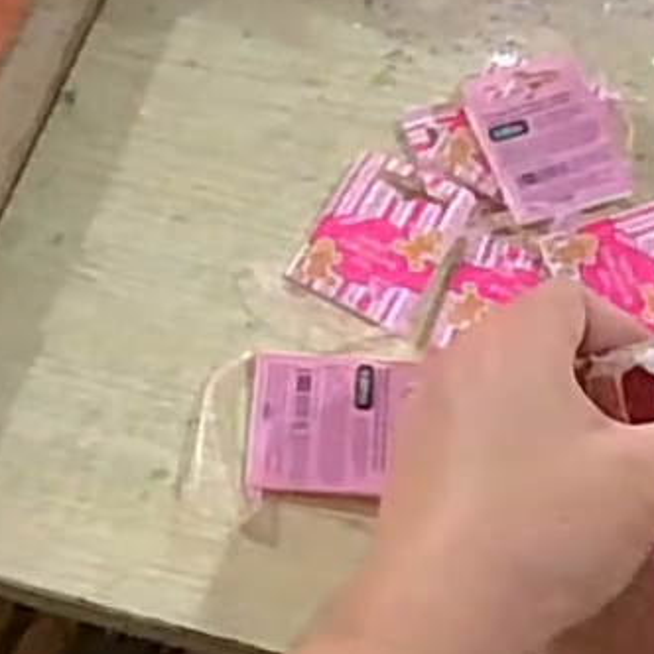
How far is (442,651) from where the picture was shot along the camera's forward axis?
10.94 inches

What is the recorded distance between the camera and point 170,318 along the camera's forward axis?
40.9 centimetres

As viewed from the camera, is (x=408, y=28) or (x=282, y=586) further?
(x=408, y=28)

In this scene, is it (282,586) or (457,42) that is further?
(457,42)

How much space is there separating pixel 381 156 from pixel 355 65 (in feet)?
0.164

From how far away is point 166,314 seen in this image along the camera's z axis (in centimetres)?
41.0

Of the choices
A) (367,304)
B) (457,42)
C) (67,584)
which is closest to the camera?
(67,584)

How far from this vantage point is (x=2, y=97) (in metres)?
0.433

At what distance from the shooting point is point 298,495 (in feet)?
1.257

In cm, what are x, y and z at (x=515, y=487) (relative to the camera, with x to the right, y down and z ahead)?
(4.5, 3.8, 29.7)

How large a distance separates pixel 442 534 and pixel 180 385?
132 millimetres

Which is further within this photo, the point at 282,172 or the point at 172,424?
the point at 282,172

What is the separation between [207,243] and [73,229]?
0.048 metres

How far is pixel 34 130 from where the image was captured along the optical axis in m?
0.435

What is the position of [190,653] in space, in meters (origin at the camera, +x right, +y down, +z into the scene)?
(-0.039, 0.093, 0.357)

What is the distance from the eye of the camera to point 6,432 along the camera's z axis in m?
0.389

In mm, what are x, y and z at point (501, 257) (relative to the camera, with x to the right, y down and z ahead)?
(60, -24, 420)

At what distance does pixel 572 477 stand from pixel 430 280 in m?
0.129

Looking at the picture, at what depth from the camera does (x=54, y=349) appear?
403mm

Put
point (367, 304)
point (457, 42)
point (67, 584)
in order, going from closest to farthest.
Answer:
point (67, 584) < point (367, 304) < point (457, 42)

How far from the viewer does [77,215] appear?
1.400ft

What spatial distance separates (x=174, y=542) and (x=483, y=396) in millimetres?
116

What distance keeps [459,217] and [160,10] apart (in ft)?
0.497
